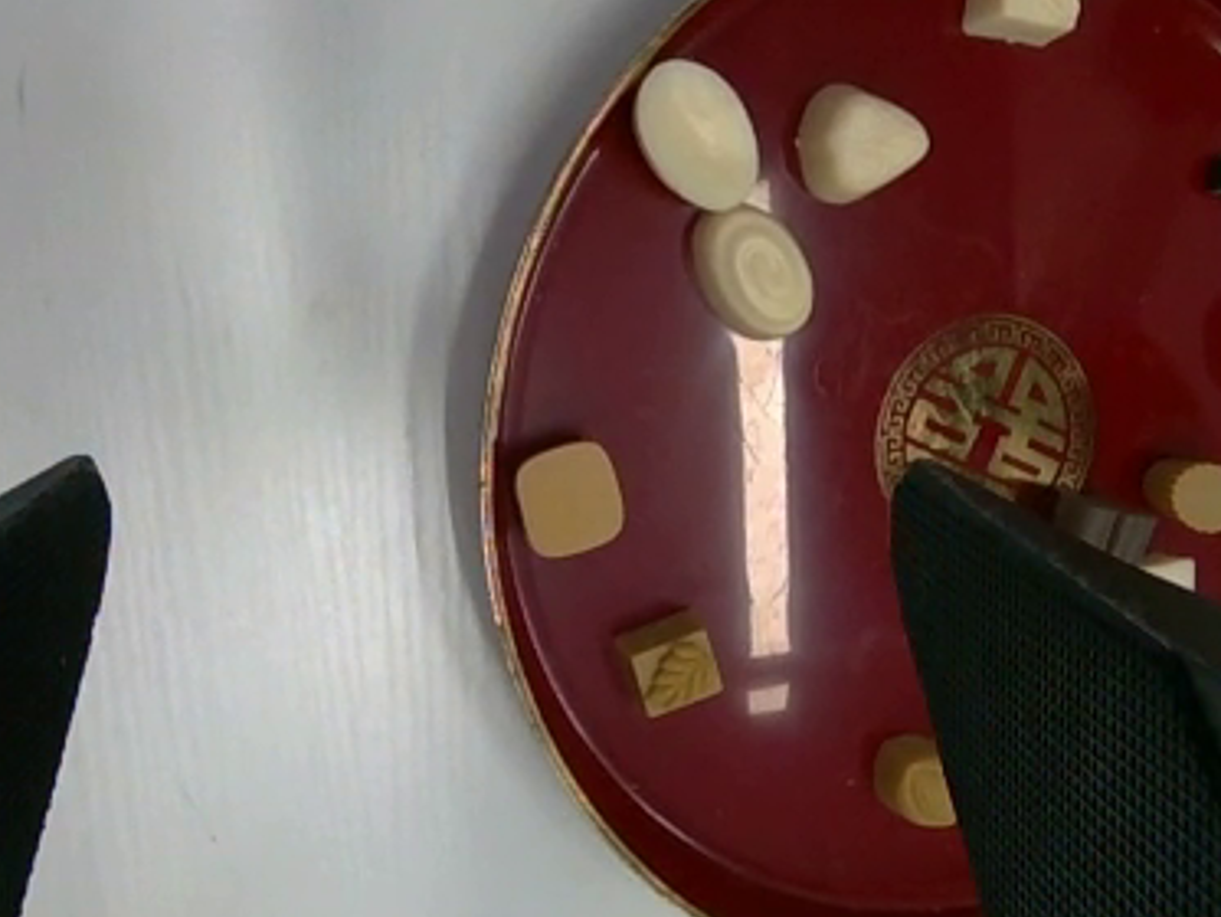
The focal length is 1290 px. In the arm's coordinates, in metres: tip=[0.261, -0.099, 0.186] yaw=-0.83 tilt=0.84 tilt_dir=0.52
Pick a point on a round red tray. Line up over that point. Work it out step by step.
Round red tray: pixel (1052, 263)
Going straight down, the gripper lands at: (338, 371)
Gap right in the picture ≈ 0.198 m
Gap up in the picture ≈ 0.026 m
Picture right, in the arm's axes = (cos(yaw), sin(yaw)) = (cos(-0.83), sin(-0.83)) = (0.675, -0.738)
Picture up, in the arm's axes = (-sin(yaw), cos(yaw)) = (0.738, 0.675)
Move = gap right * picture right + gap up * picture up = 0.198 * (0.675, -0.738) + 0.026 * (0.738, 0.675) = (0.153, -0.129) m
New position = tip + move = (0.261, -0.099) + (0.153, -0.129) = (0.414, -0.228) m
Distance to move = sqrt(0.153^2 + (-0.129)^2) = 0.200 m
Lined up before moving (within 0.02 m)? 0.200 >= 0.02, so no
